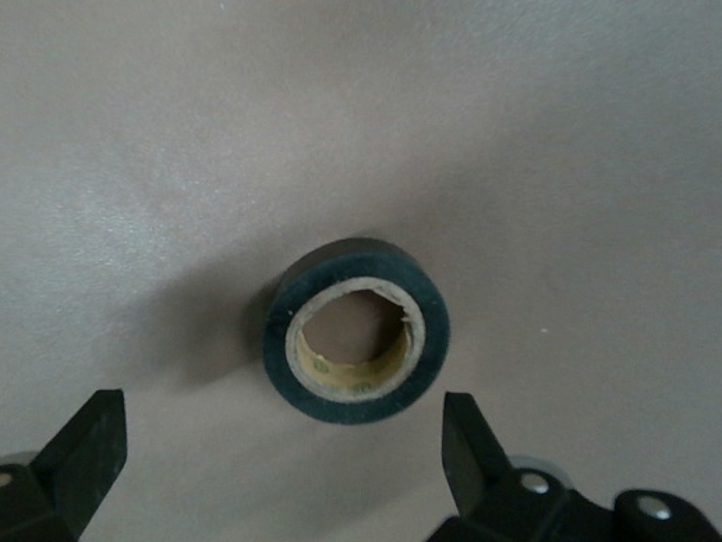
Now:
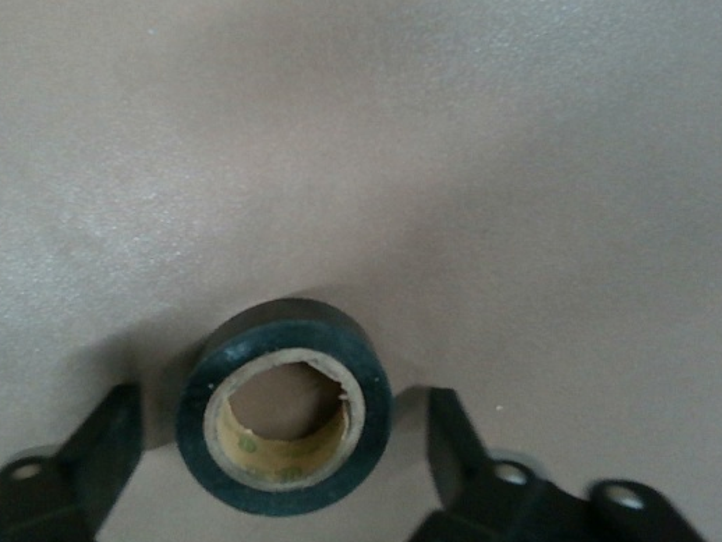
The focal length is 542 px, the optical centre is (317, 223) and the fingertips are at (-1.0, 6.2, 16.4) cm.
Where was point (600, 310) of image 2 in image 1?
[636, 238]
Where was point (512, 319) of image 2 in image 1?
[553, 250]
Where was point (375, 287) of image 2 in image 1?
[429, 225]
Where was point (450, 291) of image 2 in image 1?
[497, 227]
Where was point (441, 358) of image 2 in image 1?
[490, 286]
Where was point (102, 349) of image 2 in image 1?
[192, 288]
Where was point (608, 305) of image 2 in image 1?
[643, 234]
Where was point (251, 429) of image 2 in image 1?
[323, 354]
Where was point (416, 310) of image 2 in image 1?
[466, 243]
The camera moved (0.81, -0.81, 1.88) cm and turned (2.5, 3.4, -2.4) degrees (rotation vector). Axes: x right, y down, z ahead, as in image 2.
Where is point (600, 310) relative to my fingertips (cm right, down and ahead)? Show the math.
Match in image 1: (636, 238)
Lens distortion: small
Corrected for the turn = (636, 238) rotated by (-2.5, -3.4, 2.4) degrees = (594, 273)
Shift in y = 273 - 310 = -37 px
Pixels from centre = 273 - 223 = 50 px
Depth = (focal length × move down - pixels from centre × move ahead) / shift = (542 × (-0.81) - 50 × 1.88) / (-37) = (-439.02 - 94) / (-37) = -533.02 / (-37) = 14.4 cm
Right of the camera = (x - centre x) × depth / focal length = (600 - 317) × 14.4 / 542 = 7.5 cm
Down from the camera = (y - centre y) × depth / focal length = (310 - 223) × 14.4 / 542 = 2.3 cm
Offset = (right, down, depth) - fingertips = (7.5, 2.3, 14.4) - (-1.0, 6.2, 16.4) = (8.5, -3.9, -2.0) cm
Between the fingers? no
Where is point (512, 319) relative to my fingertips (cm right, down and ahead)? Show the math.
Match in image 1: (553, 250)
Lens distortion: small
Corrected for the turn = (553, 250) rotated by (-2.5, -3.4, 2.4) degrees = (515, 282)
Shift in y = 282 - 319 = -37 px
Pixels from centre = 282 - 223 = 59 px
Depth = (focal length × move down - pixels from centre × move ahead) / shift = (542 × (-0.81) - 59 × 1.88) / (-37) = (-439.02 - 110.92) / (-37) = -549.94 / (-37) = 14.9 cm
Right of the camera = (x - centre x) × depth / focal length = (512 - 317) × 14.9 / 542 = 5.4 cm
Down from the camera = (y - centre y) × depth / focal length = (319 - 223) × 14.9 / 542 = 2.6 cm
Offset = (right, down, depth) - fingertips = (5.4, 2.6, 14.9) - (-1.0, 6.2, 16.4) = (6.4, -3.6, -1.5) cm
Between the fingers? no
